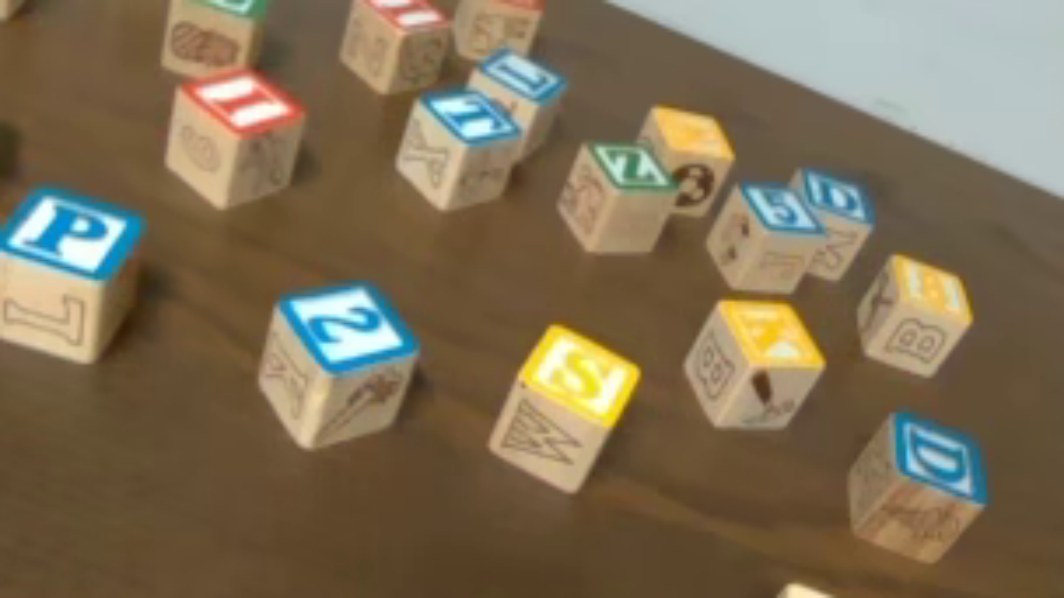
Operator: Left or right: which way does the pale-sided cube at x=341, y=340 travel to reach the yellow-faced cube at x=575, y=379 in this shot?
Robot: Right.
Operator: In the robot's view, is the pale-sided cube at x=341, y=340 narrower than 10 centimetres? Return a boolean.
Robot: True
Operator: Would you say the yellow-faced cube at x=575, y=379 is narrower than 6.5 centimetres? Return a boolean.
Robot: True
